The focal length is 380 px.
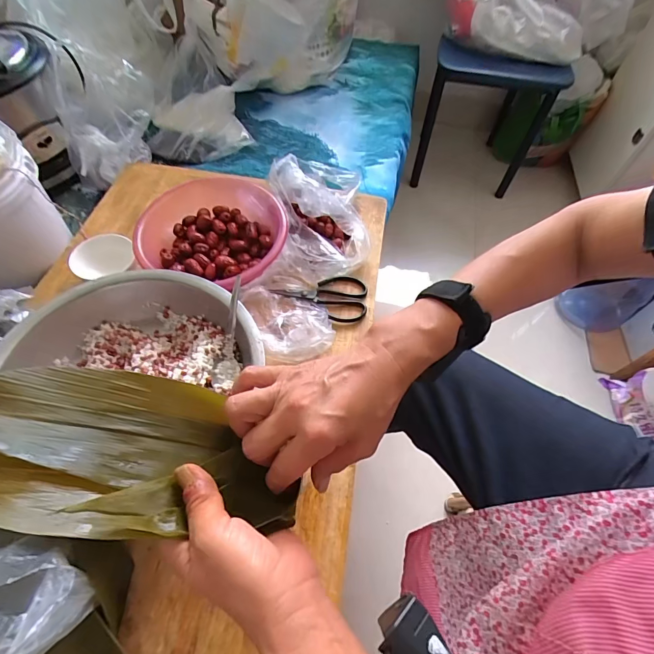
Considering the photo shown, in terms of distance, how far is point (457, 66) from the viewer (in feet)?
3.472

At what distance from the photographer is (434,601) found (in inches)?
17.28

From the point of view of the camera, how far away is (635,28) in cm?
117.0

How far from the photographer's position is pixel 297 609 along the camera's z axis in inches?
8.67

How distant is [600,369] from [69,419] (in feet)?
4.082

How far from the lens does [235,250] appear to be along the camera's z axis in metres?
0.628

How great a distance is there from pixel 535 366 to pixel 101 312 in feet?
3.846

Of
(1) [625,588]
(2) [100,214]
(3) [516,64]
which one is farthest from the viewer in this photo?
(3) [516,64]

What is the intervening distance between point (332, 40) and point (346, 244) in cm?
63.5

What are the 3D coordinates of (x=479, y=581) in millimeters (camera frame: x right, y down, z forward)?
(157, 262, 390)

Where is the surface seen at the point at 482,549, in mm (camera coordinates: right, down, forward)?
(158, 226, 385)

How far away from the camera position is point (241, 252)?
2.071 feet

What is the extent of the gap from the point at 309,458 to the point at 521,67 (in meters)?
1.273

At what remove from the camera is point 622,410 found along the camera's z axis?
95.5cm

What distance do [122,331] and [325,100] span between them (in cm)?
79.5

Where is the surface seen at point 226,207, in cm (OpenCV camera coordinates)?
(-17.5, -20.8, 66.1)

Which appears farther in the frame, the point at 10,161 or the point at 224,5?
the point at 224,5

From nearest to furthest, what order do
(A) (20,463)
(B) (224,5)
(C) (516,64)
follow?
(A) (20,463) → (B) (224,5) → (C) (516,64)

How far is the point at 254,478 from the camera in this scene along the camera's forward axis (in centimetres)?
30.4

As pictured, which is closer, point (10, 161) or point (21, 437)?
point (21, 437)

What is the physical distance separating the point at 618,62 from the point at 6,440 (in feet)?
5.787

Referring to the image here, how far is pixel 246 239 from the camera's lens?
0.637 metres
